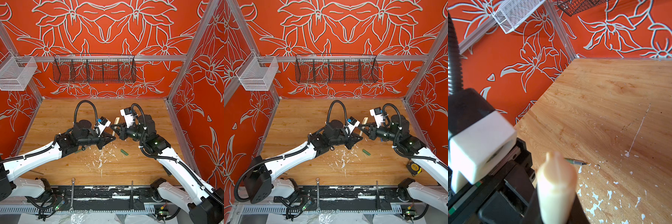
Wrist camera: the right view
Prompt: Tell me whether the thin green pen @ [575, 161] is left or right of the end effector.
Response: right

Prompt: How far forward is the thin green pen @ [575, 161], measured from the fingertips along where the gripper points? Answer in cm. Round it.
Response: roughly 23 centimetres

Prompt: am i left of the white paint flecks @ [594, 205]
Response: yes

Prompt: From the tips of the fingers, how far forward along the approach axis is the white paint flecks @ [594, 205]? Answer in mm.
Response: roughly 115 millimetres

